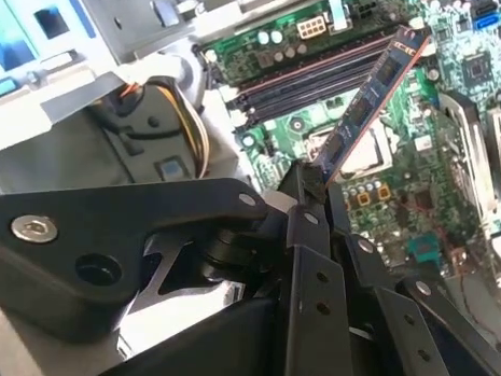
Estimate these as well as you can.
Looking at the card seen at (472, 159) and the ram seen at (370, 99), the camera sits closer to the ram.
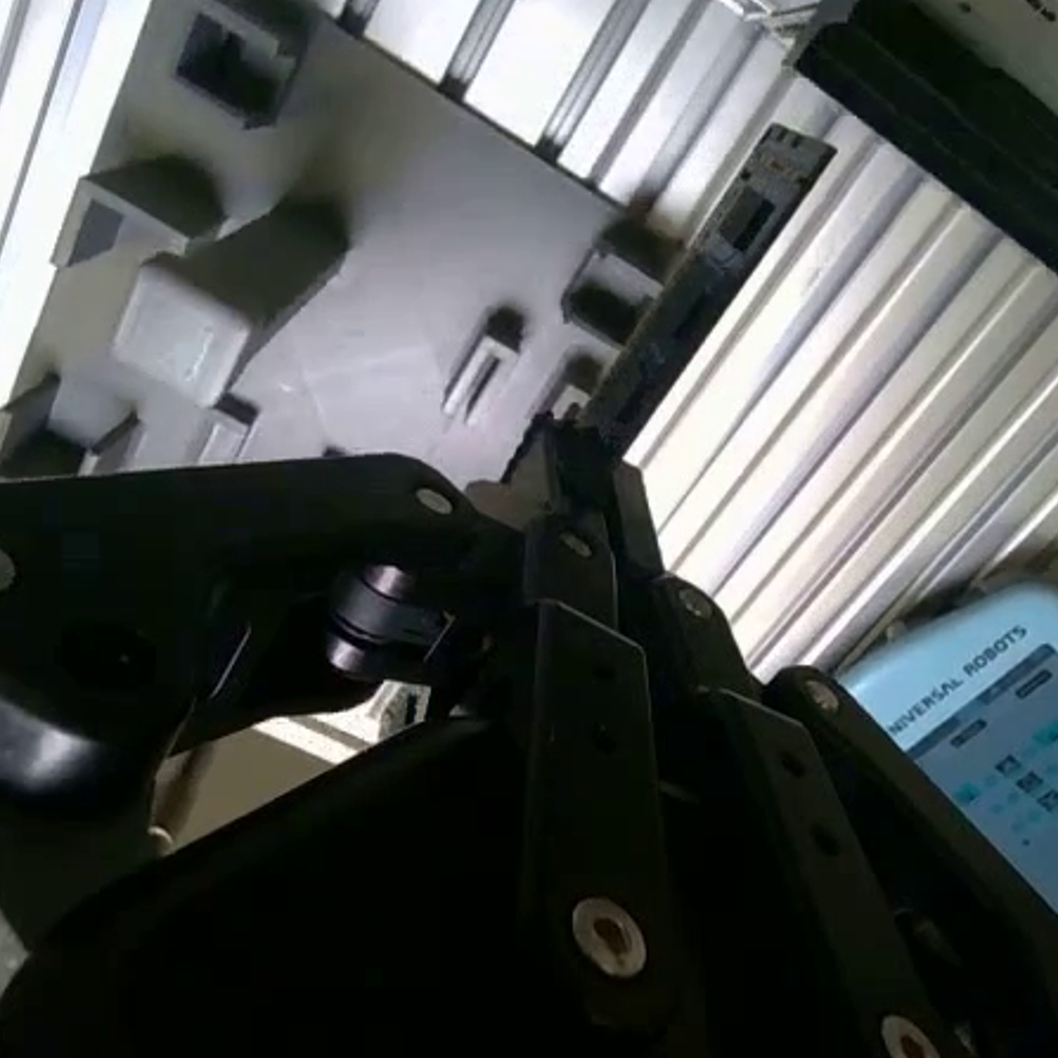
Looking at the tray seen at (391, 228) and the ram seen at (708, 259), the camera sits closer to the ram.
